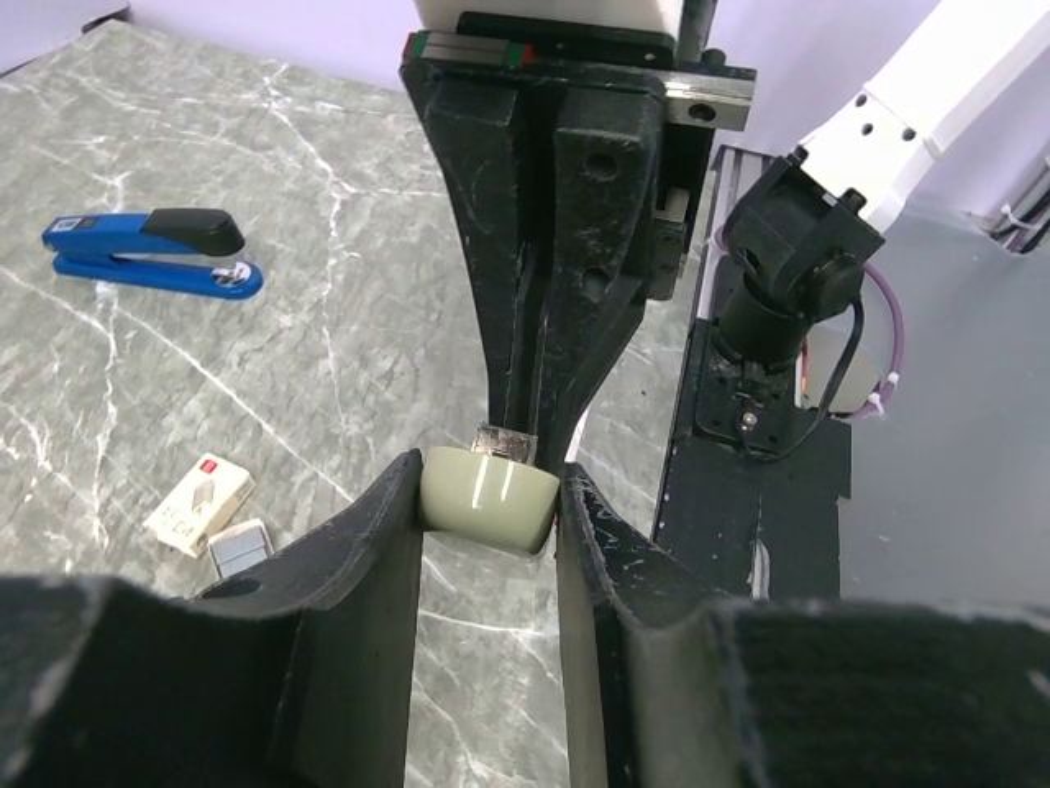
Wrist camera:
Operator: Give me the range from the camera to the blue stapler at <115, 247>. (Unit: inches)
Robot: Maybe 18.0 in.
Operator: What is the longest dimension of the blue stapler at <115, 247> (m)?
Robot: 0.138 m end to end.
